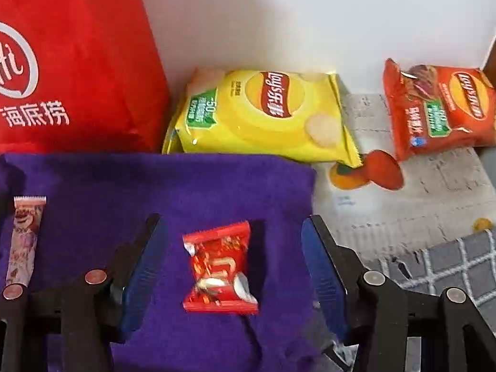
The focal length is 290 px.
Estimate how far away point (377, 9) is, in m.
0.271
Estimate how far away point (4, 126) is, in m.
0.247
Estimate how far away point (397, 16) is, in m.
0.275
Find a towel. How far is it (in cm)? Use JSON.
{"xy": [227, 368], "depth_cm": 15.7}
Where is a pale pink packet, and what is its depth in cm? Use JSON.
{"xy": [29, 209], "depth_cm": 24.2}
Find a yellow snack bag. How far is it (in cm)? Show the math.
Pixel: (246, 112)
Edge pixels: (180, 108), (342, 120)
Apparent size = sqrt((342 - 180)^2 + (120 - 108)^2) = 162 px
Actual size ≈ 16.0 cm
Distance = focal length * actual size / apparent size = 290 * 16.0 / 162 = 28.6 cm
